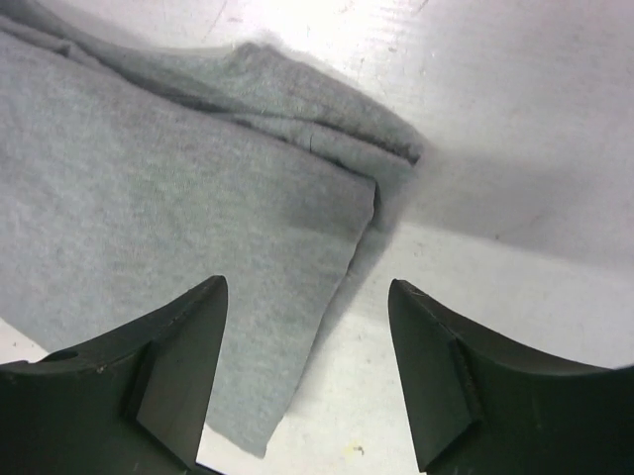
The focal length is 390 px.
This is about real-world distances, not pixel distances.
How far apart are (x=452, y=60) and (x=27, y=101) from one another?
0.580 ft

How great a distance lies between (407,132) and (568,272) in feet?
0.30

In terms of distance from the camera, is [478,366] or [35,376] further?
[478,366]

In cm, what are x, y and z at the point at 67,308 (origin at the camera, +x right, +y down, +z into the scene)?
(-14.2, 4.1, 22.2)

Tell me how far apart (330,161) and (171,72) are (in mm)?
88

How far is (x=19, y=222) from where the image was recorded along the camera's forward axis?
0.675ft

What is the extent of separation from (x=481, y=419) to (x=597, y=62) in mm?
129

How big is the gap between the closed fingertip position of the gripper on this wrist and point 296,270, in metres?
0.04

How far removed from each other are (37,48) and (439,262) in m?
0.20

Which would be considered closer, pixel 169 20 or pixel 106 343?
pixel 106 343

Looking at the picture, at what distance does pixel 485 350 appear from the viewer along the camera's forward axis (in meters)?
0.08

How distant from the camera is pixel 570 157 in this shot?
147 millimetres

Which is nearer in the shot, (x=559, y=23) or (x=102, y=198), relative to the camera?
(x=559, y=23)

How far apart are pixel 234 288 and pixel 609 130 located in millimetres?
170

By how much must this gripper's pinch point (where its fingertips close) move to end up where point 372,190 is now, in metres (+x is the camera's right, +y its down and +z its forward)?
(0.027, -0.038, 0.012)

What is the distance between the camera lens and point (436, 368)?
0.305 feet

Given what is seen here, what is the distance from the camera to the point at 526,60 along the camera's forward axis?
13.7cm

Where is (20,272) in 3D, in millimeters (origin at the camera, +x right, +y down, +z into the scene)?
(-172, 21, 225)

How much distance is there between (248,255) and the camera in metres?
0.19

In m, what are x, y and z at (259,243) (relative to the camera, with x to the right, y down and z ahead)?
(-0.026, 0.004, 0.182)

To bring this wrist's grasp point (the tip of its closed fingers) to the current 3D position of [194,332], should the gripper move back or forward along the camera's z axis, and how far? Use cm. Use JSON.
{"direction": "back", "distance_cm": 4.2}

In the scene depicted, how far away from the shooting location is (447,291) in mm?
190

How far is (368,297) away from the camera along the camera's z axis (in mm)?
206

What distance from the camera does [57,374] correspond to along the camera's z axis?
51 millimetres

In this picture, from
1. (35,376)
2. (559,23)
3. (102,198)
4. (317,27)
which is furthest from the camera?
(102,198)

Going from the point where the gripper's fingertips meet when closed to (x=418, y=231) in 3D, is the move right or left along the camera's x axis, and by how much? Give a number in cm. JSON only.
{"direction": "right", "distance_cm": 5.1}

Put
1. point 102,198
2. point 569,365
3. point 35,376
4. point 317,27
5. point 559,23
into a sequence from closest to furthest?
1. point 35,376
2. point 569,365
3. point 559,23
4. point 317,27
5. point 102,198
